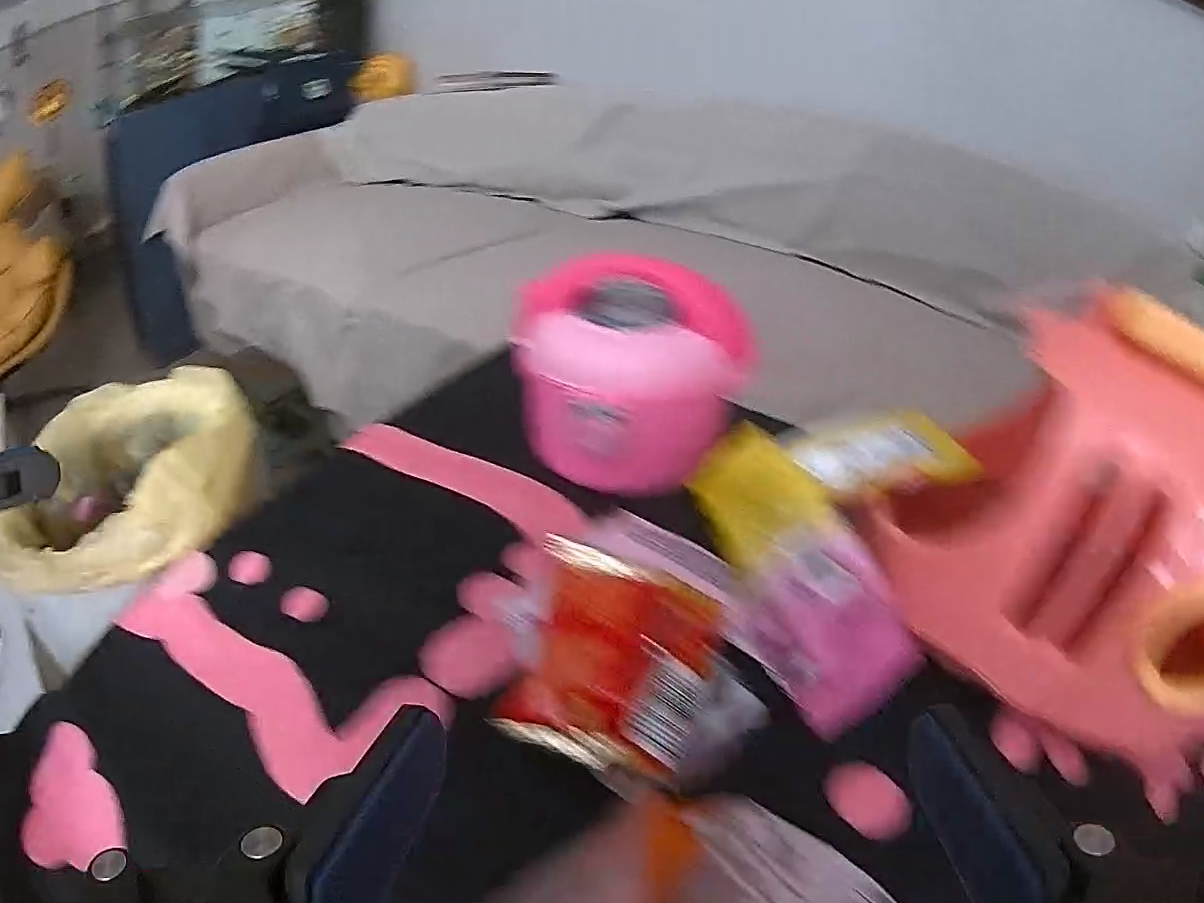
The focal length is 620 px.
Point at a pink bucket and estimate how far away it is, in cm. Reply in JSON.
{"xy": [631, 383], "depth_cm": 28.2}
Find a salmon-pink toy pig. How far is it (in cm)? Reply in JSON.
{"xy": [1131, 533], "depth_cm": 16.9}
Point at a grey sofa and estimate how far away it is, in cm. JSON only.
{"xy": [681, 213], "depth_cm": 107.2}
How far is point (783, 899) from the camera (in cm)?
16.2
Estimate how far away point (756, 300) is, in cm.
79.7
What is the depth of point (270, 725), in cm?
20.9
